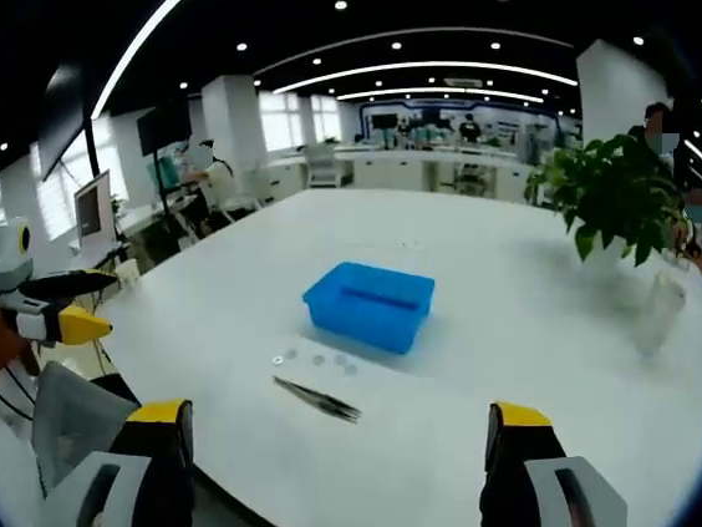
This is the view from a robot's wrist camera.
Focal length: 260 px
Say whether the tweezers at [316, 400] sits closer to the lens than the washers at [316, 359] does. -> Yep.
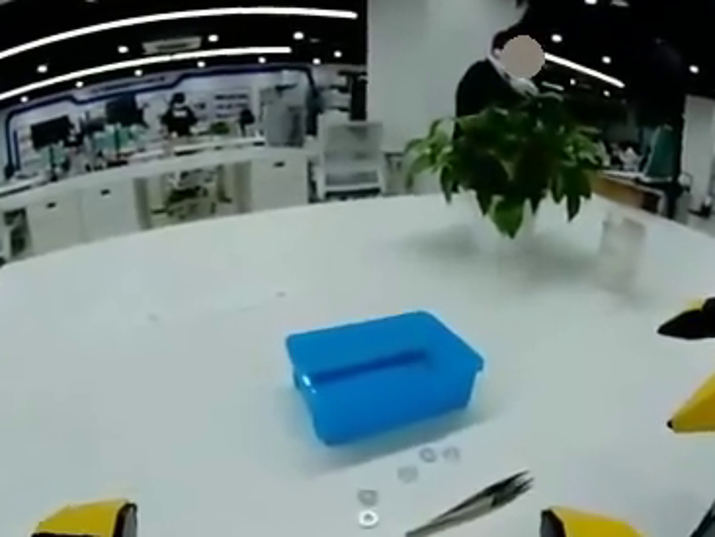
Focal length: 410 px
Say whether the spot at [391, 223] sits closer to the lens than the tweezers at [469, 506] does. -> Nope.
